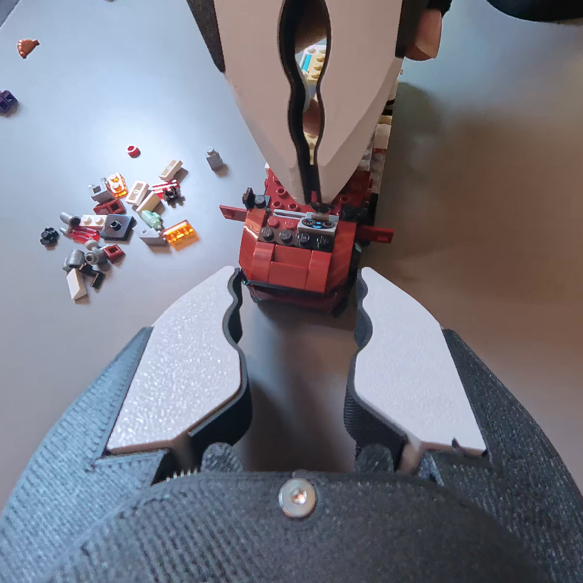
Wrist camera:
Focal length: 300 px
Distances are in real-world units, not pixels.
spatial distance the spot at pixel (82, 310) to the spot at pixel (312, 311): 5.0 in.
the spot at pixel (341, 268) distance from lens: 5.0 in.
the spot at pixel (466, 115) observed depth: 7.5 in.
depth to the spot at pixel (312, 311): 6.1 in.
range to the spot at pixel (82, 310): 6.7 in.
measured depth of the spot at pixel (273, 359): 5.9 in.
